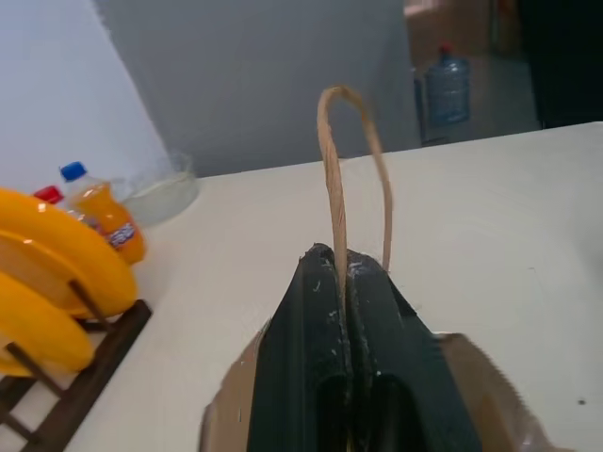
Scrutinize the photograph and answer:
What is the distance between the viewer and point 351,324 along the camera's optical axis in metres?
0.065

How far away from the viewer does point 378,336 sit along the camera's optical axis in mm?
61

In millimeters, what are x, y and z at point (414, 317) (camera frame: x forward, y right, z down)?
(68, 21, 16)

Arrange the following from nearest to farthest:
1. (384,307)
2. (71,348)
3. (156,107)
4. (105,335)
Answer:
(384,307)
(71,348)
(105,335)
(156,107)

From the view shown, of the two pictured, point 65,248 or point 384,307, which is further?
point 65,248

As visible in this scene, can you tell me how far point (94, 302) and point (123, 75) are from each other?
1.648 feet

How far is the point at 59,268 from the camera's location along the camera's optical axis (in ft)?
1.066

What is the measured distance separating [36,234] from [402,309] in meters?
0.338

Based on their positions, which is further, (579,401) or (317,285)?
(579,401)

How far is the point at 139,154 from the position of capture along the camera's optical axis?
28.03 inches

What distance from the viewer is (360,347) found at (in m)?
0.060

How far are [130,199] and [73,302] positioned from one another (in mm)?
253

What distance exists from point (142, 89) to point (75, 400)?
1.902 feet

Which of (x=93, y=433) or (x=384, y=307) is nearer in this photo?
(x=384, y=307)

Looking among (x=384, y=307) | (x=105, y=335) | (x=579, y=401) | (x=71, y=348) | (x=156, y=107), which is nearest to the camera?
(x=384, y=307)

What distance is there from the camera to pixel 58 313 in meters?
0.283

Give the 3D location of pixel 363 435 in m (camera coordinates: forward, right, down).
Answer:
(0.062, 0.010, 0.035)

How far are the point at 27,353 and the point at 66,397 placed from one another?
65 mm

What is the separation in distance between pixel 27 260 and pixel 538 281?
0.436 meters

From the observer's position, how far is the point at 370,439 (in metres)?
0.061

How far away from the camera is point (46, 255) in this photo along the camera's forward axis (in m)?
0.315

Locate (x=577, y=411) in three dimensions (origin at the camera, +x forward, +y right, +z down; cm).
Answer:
(22.5, 16.8, 11.2)

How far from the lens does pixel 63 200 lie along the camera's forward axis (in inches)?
17.27
